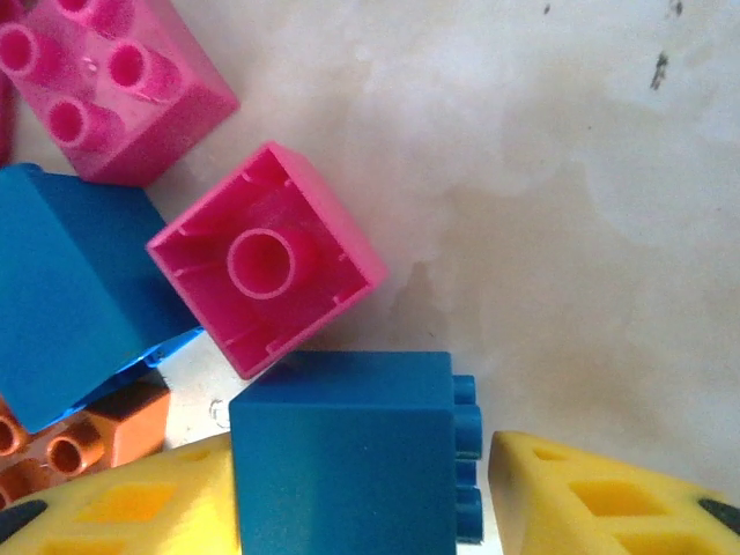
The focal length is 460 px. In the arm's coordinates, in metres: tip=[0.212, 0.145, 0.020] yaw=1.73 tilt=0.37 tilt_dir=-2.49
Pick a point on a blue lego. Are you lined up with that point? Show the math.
Blue lego: pixel (355, 445)
Spot straight below the gripper: (373, 454)
Offset right in the picture ≈ 0.000 m
Offset up in the picture ≈ 0.011 m
Picture right, in the arm's axes = (cos(yaw), sin(yaw)) = (cos(1.73), sin(1.73)) = (-0.159, 0.987)
Picture up, in the arm's axes = (-sin(yaw), cos(yaw)) = (-0.987, -0.159)
Move = offset right × picture right + offset up × picture up = 0.000 × (-0.159, 0.987) + 0.011 × (-0.987, -0.159) = (-0.011, -0.002) m
Goal = tip + move = (0.212, 0.145) + (-0.011, -0.002) = (0.201, 0.143) m
Length of the move = √((-0.011)² + (-0.002)²) = 0.011 m
Lined up (within 0.02 m)? 0.011 < 0.02, so yes
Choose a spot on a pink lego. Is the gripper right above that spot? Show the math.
Pink lego: pixel (268, 259)
Spot straight below the gripper: (373, 454)
Offset right in the picture ≈ -0.020 m
Offset up in the picture ≈ 0.041 m
Picture right, in the arm's axes = (cos(yaw), sin(yaw)) = (cos(1.73), sin(1.73)) = (-0.159, 0.987)
Picture up, in the arm's axes = (-sin(yaw), cos(yaw)) = (-0.987, -0.159)
Move = offset right × picture right + offset up × picture up = -0.020 × (-0.159, 0.987) + 0.041 × (-0.987, -0.159) = (-0.037, -0.026) m
Goal = tip + move = (0.212, 0.145) + (-0.037, -0.026) = (0.175, 0.119) m
Length of the move = √((-0.037)² + (-0.026)²) = 0.045 m
Lined up (within 0.02 m)? 0.045 ≥ 0.02, so no
